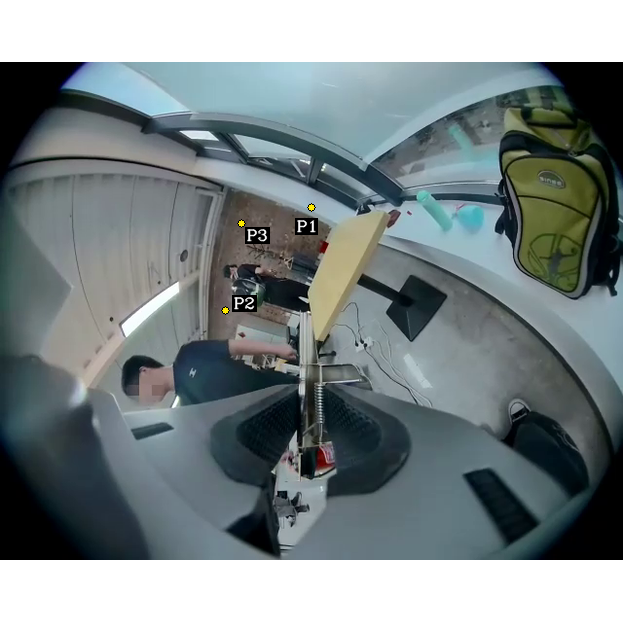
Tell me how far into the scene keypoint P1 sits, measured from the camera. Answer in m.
1.66 m

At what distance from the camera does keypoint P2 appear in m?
3.55 m

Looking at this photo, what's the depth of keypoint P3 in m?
2.61 m

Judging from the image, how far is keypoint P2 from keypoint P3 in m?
2.19 m

